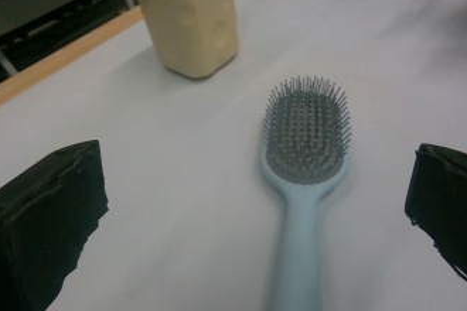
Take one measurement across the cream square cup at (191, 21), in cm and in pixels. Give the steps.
Actual size: about 9.8 cm
Edge pixels: (148, 26), (235, 18)
Apparent size = sqrt((235 - 148)^2 + (26 - 18)^2) = 87 px
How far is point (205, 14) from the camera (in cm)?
31.2
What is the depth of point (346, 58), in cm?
35.9
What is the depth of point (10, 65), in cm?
152.3
